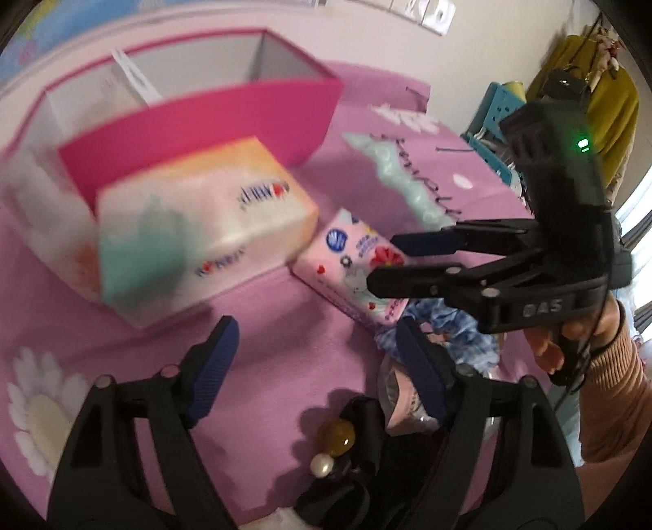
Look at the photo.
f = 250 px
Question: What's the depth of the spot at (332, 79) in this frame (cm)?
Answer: 15.5 centimeters

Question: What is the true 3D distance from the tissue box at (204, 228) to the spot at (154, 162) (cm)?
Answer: 8.4 centimeters

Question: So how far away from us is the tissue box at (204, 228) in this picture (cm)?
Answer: 11.0 centimeters

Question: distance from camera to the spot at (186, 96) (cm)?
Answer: 10.8 centimeters

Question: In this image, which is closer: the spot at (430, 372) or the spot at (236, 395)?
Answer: the spot at (430, 372)

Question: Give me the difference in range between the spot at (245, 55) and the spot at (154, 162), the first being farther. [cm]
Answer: 9.0 centimeters

